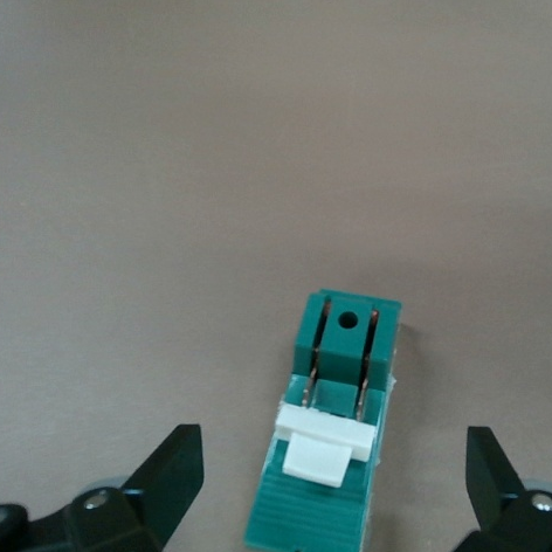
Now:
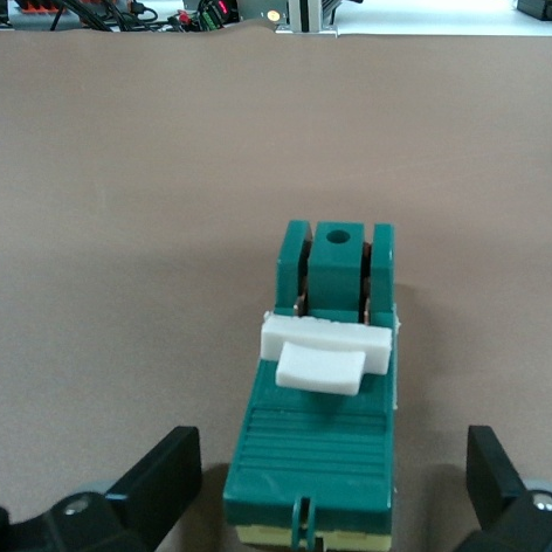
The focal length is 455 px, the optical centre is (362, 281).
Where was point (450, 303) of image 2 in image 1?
[447, 350]
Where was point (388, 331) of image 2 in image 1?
[374, 426]
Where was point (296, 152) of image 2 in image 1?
[333, 143]
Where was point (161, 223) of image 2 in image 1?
[204, 227]
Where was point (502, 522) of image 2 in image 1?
on the gripper
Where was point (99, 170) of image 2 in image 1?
[148, 150]
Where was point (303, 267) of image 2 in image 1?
[316, 344]
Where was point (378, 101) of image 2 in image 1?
[425, 71]
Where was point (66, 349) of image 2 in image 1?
[128, 359]
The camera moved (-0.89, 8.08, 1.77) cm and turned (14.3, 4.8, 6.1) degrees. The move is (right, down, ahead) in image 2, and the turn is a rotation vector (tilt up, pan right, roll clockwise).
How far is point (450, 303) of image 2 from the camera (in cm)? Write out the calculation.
In image 1: (447, 350)
Lens distortion: small
Without the rotation = (447, 350) rotated by (-14.3, -4.8, -6.1) degrees = (426, 463)
Parallax in y = 463 - 303 = 160 px
Pixels from centre = 463 - 281 = 182 px
Depth = (focal length × move down - pixels from centre × move ahead) / parallax = (455 × 8.08 - 182 × 1.77) / 160 = (3676.4 - 322.14) / 160 = 3354.26 / 160 = 21.0 cm
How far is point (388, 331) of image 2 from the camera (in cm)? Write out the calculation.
In image 1: (374, 426)
Lens distortion: small
Without the rotation = (374, 426) rotated by (-14.3, -4.8, -6.1) degrees = (359, 565)
Parallax in y = 565 - 331 = 234 px
Pixels from centre = 565 - 281 = 284 px
Depth = (focal length × move down - pixels from centre × move ahead) / parallax = (455 × 8.08 - 284 × 1.77) / 234 = (3676.4 - 502.68) / 234 = 3173.72 / 234 = 13.6 cm
